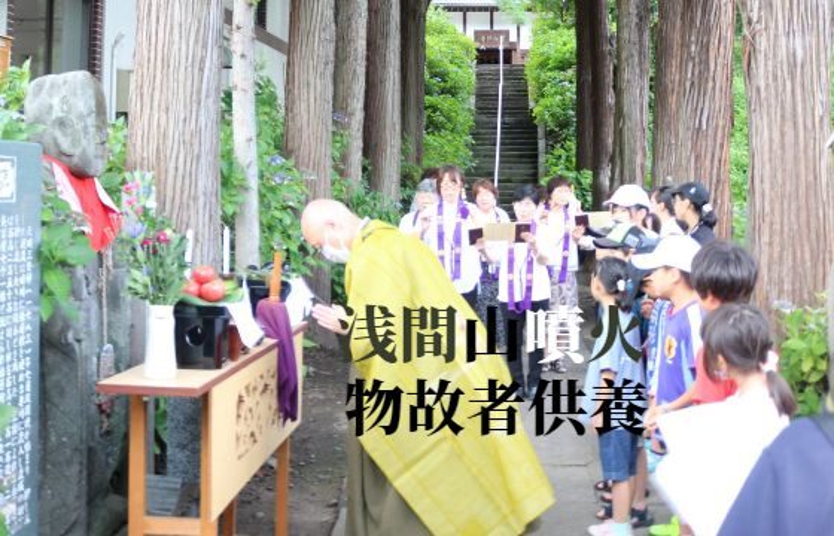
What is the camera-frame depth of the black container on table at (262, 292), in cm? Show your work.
Opposite edges: (247, 286), (291, 286)
Actual size parallel to the image plane ≈ 22.2 cm
Size in the image = 291 - 247 = 44 px
Focal length ≈ 1020 px
Distance = focal length · actual size / size in the image = 1020 · 22.2 / 44 = 514.6 cm
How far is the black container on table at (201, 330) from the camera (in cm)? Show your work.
Opposite edges: (201, 305), (201, 368)
Actual size parallel to the image plane ≈ 26.3 cm
Size in the image = 368 - 305 = 63 px
Distance = focal length · actual size / size in the image = 1020 · 26.3 / 63 = 425.8 cm
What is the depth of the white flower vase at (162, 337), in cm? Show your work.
Opposite edges: (160, 304), (160, 379)
Actual size parallel to the image plane ≈ 29.9 cm
Size in the image = 379 - 304 = 75 px
Distance = focal length · actual size / size in the image = 1020 · 29.9 / 75 = 406.6 cm
